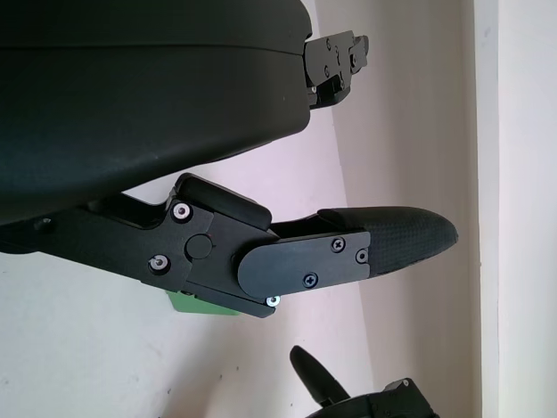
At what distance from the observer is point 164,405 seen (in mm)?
201

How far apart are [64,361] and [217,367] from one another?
0.391 feet

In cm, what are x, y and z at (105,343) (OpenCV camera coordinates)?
(-8.5, 6.6, 17.1)

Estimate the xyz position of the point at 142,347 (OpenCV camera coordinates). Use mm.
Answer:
(-75, 76, 191)

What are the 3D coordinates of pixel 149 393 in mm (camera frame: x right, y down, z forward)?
(-71, 102, 193)

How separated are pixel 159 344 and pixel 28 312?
3.07 inches

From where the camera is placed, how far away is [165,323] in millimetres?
208

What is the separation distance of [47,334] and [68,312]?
1.1 cm

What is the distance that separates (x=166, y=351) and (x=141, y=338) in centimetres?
2.3

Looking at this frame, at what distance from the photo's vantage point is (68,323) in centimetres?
15.6

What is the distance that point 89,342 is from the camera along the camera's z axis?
0.538 ft

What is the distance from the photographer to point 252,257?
0.082 meters

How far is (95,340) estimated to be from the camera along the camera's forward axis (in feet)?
0.547

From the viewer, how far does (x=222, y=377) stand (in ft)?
0.833

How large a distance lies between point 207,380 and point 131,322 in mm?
83

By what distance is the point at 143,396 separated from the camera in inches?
7.41

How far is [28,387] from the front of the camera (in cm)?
14.0
